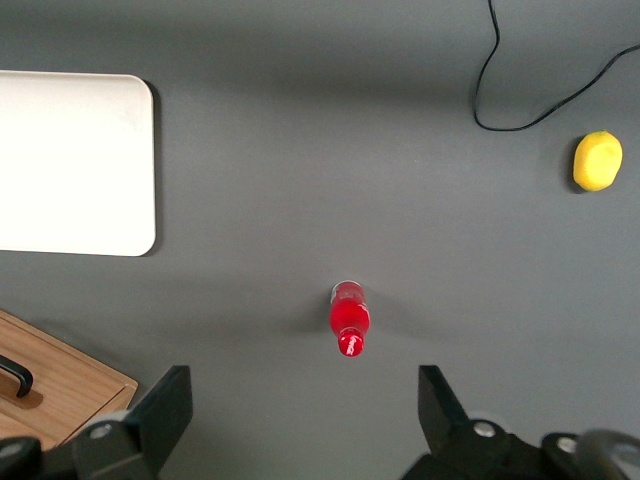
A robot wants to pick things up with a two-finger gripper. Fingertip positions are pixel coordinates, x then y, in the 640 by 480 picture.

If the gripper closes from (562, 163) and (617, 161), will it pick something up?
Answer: Yes

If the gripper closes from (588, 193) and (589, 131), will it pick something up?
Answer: Yes

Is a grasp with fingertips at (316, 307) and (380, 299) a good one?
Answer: No

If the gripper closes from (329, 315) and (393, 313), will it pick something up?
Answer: No

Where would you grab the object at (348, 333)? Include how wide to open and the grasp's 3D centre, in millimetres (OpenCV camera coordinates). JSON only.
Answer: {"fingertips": [[329, 334], [373, 331]], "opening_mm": 53, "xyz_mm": [31, 108, 451]}

